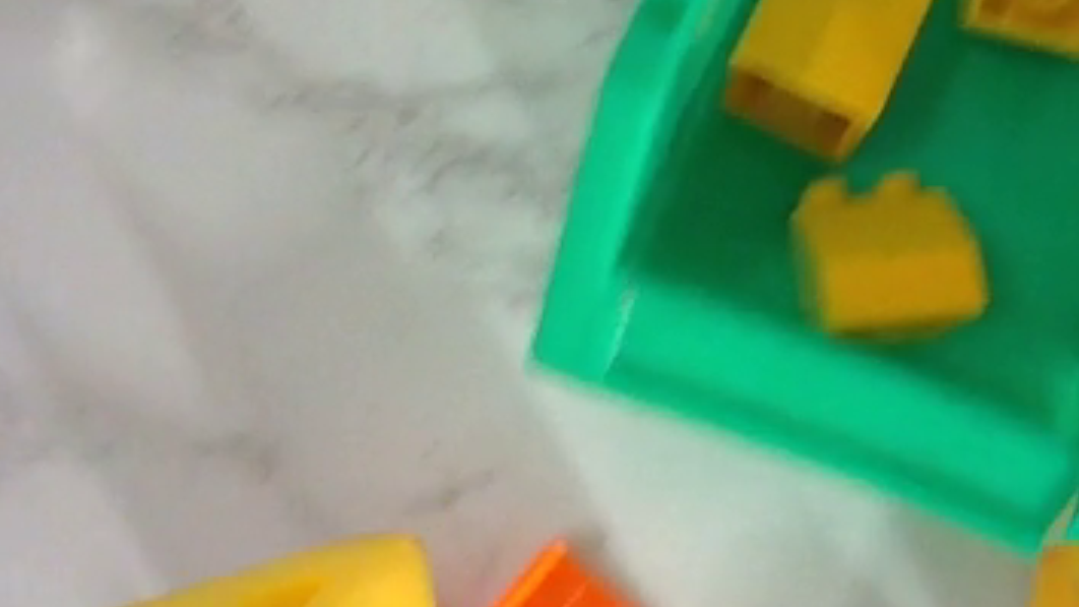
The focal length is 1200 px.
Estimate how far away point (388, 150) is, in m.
0.263
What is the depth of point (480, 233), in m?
0.260
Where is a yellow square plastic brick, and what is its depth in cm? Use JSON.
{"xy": [891, 257], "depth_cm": 23.4}
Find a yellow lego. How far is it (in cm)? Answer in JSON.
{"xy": [842, 4], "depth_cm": 24.5}
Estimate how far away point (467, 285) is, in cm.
25.8
